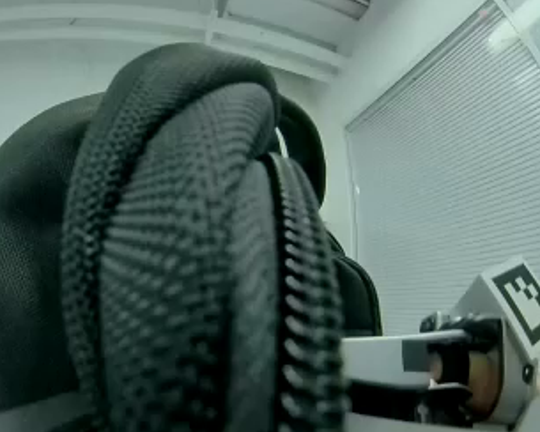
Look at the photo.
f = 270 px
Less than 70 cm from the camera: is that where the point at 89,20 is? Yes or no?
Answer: No
